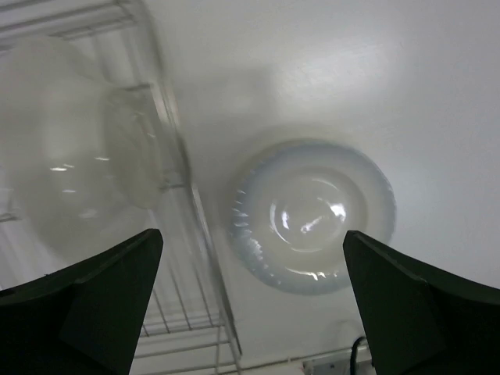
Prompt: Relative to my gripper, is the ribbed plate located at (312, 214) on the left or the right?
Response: Right

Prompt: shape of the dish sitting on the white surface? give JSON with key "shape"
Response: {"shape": "round"}

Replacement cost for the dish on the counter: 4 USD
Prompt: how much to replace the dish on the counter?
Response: 4 USD

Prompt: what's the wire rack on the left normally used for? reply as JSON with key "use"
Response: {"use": "holding and drying dishes"}

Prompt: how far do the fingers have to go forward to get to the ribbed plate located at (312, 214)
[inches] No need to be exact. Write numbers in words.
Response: Six inches

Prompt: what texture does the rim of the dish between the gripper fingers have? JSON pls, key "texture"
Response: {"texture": "ribbed"}

